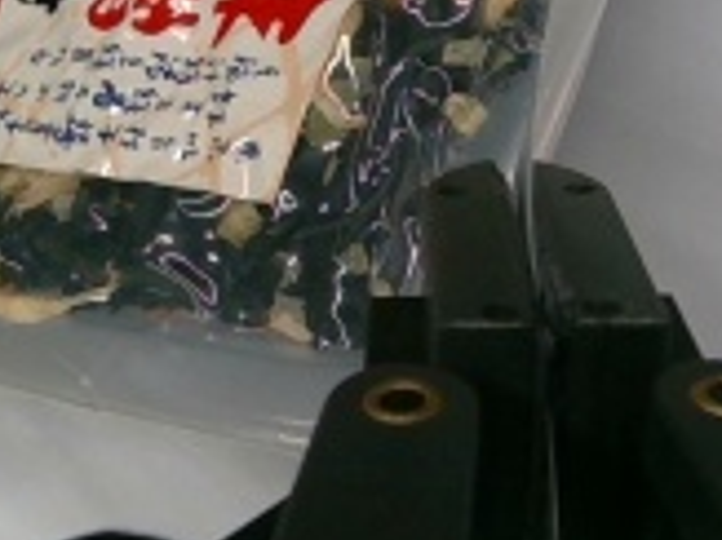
depth check: point column 573, row 515 beyond point column 715, row 81? (Y/N) N
When you look at this photo, can you tell me which of the two, point column 232, row 396 or point column 569, row 205, is positioned farther away from the camera that took it? Point column 232, row 396.
Under 0.11 m from the camera, point column 250, row 90? (Y/N) N
